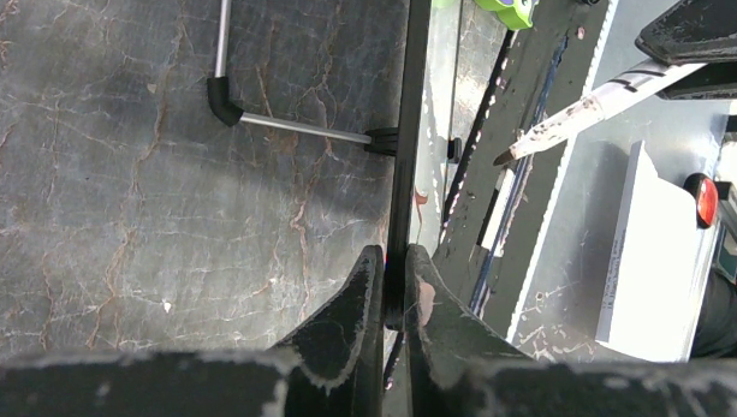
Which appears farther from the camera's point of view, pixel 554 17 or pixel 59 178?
pixel 554 17

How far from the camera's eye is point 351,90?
0.320 m

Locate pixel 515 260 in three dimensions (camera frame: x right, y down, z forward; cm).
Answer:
(12.6, 4.4, 43.8)

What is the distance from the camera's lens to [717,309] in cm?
89.1

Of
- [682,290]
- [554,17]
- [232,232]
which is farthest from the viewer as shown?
[682,290]

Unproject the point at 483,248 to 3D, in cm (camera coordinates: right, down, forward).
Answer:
(9.4, 3.2, 41.7)

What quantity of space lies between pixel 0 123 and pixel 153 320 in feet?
0.357

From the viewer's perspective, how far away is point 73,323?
240 mm

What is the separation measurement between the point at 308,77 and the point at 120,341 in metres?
0.168

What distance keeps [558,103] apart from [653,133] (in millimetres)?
214

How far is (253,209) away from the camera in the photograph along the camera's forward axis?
0.288 metres

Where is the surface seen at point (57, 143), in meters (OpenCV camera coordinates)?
(-0.132, -0.028, 0.228)

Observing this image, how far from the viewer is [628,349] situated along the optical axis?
0.541 m

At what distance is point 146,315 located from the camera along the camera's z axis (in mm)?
259

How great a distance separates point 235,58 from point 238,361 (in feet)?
0.852

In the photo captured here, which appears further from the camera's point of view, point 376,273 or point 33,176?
point 33,176

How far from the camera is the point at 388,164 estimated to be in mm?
345

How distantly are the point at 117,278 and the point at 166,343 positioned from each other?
0.138 feet

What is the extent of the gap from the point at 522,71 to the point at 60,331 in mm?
365

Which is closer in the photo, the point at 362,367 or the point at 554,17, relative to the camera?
the point at 362,367

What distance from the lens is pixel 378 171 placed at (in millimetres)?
340

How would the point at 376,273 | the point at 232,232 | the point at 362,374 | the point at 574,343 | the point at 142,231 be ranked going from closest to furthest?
the point at 362,374, the point at 376,273, the point at 142,231, the point at 232,232, the point at 574,343

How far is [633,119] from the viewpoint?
21.97 inches
